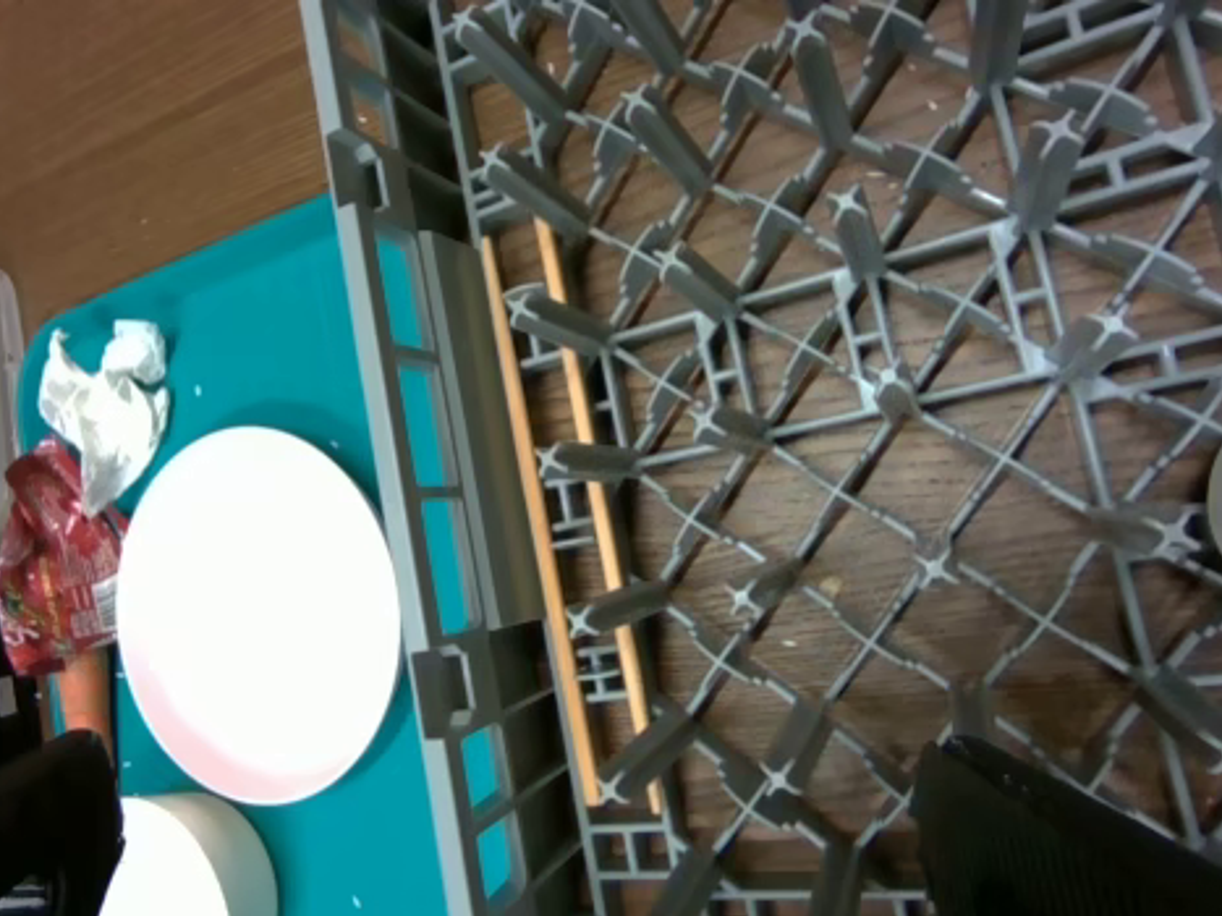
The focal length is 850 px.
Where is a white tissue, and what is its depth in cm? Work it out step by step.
Location: (103, 414)
Opposite edges: (49, 423), (169, 411)
Apparent size = √((169 - 49)² + (423 - 411)²) = 121 px
Actual size ≈ 6.4 cm
Distance from the camera = focal length × actual size / apparent size = 850 × 6.4 / 121 = 45.0 cm
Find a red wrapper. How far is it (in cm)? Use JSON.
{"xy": [58, 553], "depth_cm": 48.7}
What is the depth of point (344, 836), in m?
0.416
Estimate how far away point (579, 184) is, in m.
0.366
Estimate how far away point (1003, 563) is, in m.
0.287
